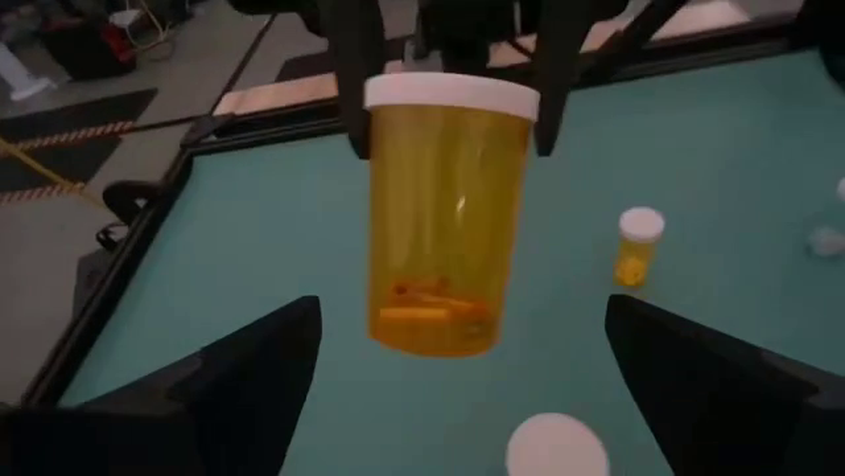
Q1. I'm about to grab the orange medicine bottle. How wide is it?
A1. Close to 3.7 cm.

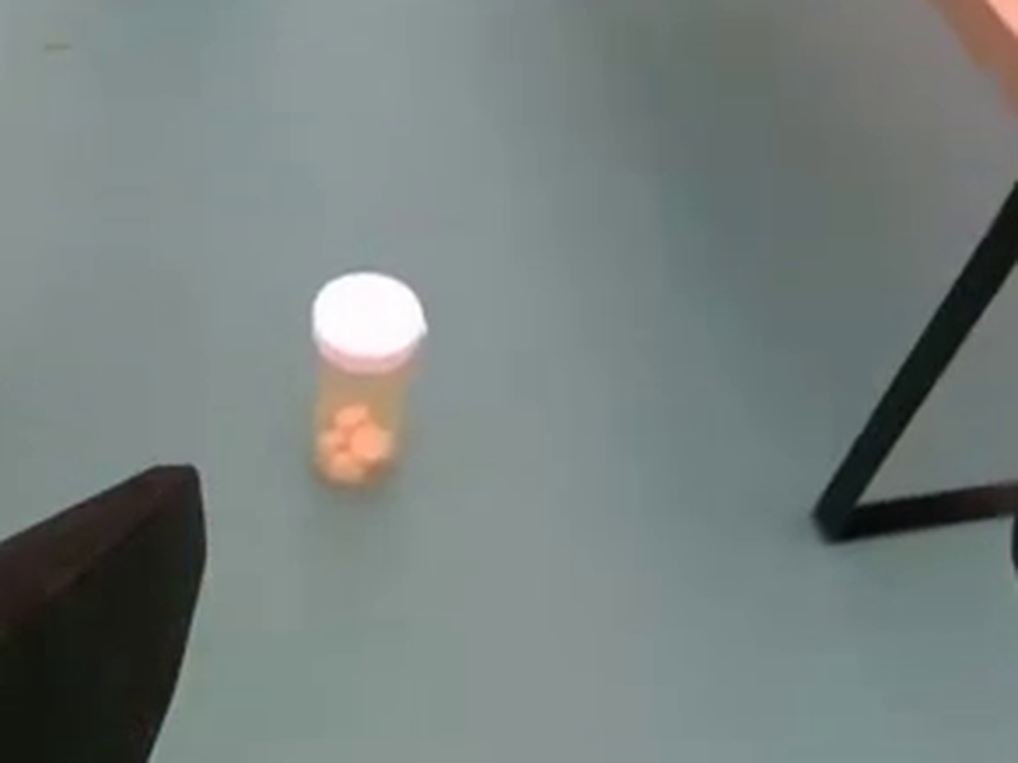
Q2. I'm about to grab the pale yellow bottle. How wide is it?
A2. Close to 2.2 cm.

